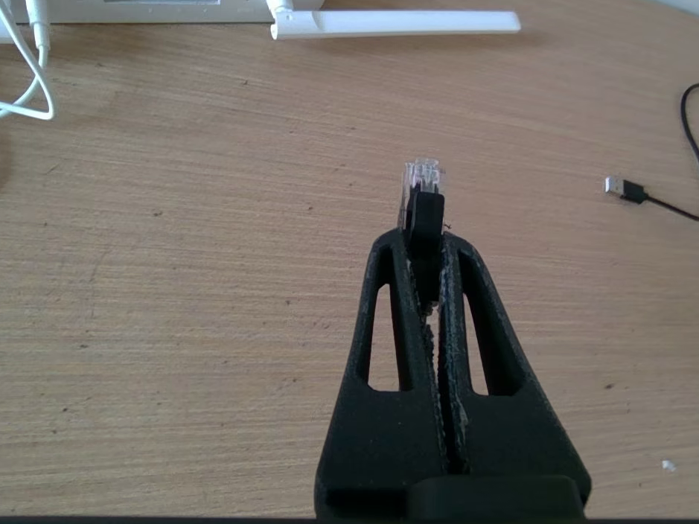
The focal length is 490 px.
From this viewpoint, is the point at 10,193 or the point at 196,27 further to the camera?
the point at 196,27

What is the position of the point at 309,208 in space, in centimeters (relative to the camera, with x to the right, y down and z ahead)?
(-2.2, -2.9, 26.4)

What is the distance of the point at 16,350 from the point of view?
217 mm

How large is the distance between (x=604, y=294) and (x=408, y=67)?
0.19m

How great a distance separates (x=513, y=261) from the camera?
28.6cm

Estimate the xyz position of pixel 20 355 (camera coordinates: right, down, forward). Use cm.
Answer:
(-14.1, 4.0, 21.6)

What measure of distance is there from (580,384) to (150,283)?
24.0cm

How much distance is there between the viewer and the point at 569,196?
30.9 centimetres

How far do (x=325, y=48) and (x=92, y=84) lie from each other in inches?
4.99

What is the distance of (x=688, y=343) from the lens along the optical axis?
0.30m

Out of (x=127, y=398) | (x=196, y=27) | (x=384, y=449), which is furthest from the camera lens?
(x=196, y=27)

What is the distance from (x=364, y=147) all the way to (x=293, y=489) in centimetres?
18.3

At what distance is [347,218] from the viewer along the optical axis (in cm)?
26.7

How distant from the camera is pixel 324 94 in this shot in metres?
0.28

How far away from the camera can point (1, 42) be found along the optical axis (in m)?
0.24

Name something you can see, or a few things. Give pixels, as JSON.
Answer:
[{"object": "ethernet cable", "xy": [423, 205]}]

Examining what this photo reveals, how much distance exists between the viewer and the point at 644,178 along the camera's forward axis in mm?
333

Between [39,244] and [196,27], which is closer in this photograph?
[39,244]
